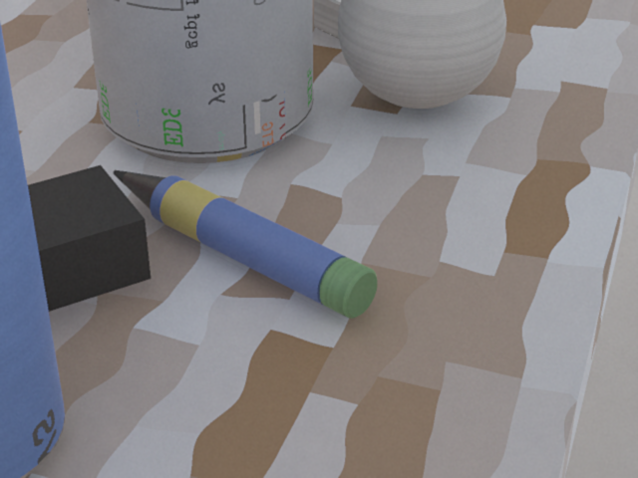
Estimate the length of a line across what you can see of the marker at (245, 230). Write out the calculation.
Actual size ≈ 1.5 cm
Opposite edges: (232, 257), (254, 213)
Size in pixels = √((254 - 232)² + (257 - 213)²) = 49 px
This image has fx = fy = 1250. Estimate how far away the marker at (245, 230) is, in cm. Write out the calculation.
Depth = focal length × actual size / size in pixels = 1250 × 1.5 / 49 = 38.3 cm
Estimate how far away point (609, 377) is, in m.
1.362
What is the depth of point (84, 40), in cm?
51.9
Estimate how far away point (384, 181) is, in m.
0.426
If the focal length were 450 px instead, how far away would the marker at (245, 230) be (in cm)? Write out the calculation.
Depth = focal length × actual size / size in pixels = 450 × 1.5 / 49 = 13.8 cm
